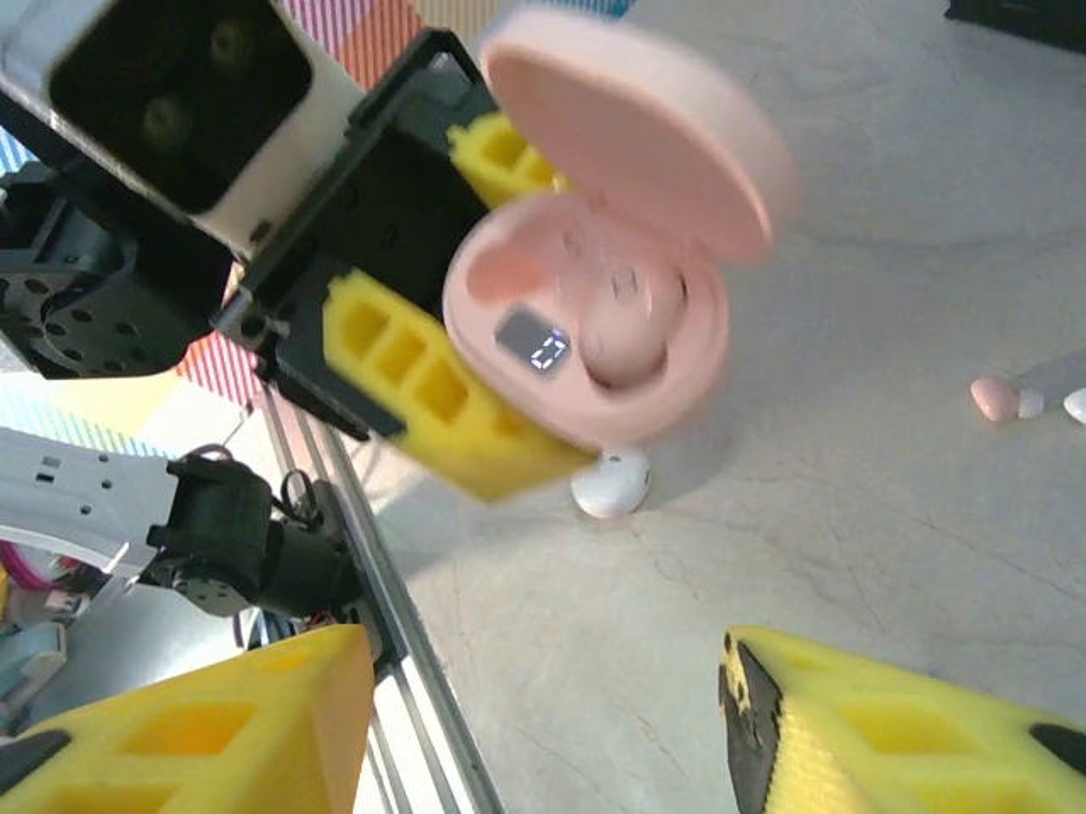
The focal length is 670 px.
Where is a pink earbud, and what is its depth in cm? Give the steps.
Pixel: (632, 312)
Opposite edges: (607, 386), (647, 265)
Span in the image = √((647 - 607)² + (386 - 265)²) = 127 px
Actual span ≈ 2.2 cm
Depth = focal length × actual span / span in the image = 670 × 2.2 / 127 = 11.6 cm
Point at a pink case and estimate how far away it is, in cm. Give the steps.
Pixel: (684, 177)
Opposite edges: (514, 404), (676, 45)
Span in the image = √((676 - 514)² + (404 - 45)²) = 394 px
Actual span ≈ 6.1 cm
Depth = focal length × actual span / span in the image = 670 × 6.1 / 394 = 10.4 cm
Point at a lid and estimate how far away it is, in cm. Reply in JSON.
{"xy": [642, 122], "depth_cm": 9.1}
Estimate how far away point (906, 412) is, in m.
0.321
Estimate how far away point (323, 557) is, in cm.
49.5
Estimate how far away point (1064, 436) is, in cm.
27.9
